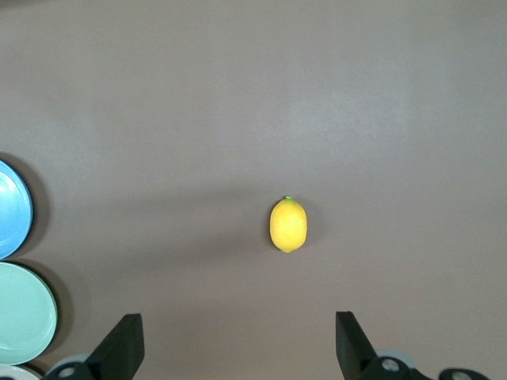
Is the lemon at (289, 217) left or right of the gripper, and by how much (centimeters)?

5.7cm to the right

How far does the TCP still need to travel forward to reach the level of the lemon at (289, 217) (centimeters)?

~35.7cm

